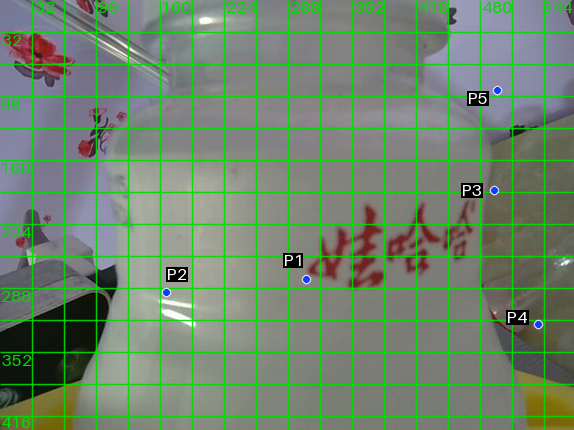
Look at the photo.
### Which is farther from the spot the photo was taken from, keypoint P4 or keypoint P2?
Keypoint P4

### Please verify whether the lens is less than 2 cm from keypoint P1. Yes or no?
No

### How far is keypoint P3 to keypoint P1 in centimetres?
60.5 cm

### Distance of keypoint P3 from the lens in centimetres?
57.9 cm

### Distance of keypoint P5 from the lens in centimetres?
55.7 cm

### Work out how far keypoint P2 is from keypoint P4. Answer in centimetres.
47.4 cm

